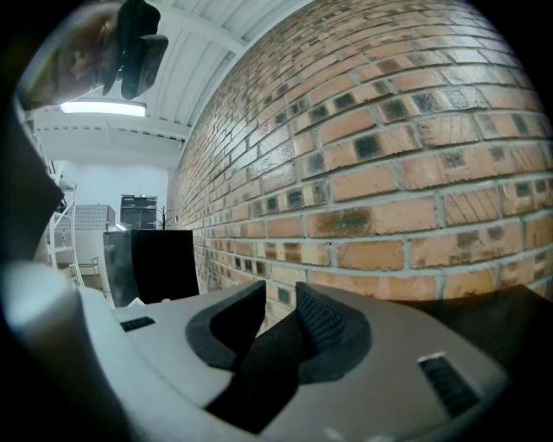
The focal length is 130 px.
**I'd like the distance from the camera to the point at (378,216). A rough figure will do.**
Its depth is about 18 cm.

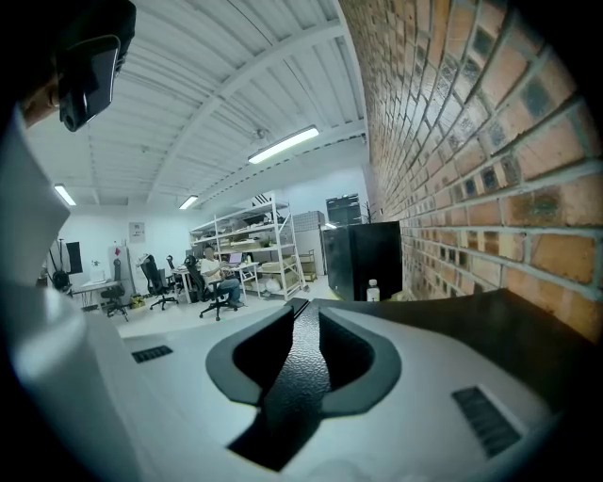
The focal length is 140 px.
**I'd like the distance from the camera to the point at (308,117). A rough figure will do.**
Its depth is about 177 cm.

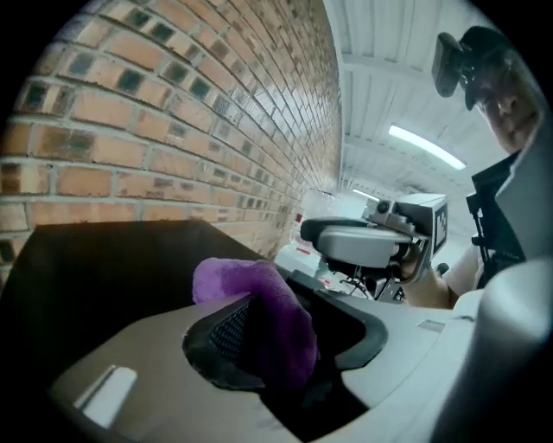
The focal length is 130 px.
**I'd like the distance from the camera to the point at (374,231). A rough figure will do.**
Its depth is about 11 cm.

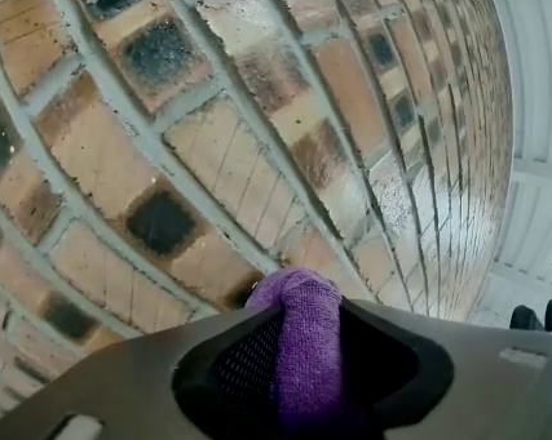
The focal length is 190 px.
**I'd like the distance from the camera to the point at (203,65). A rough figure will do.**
Its depth is about 10 cm.

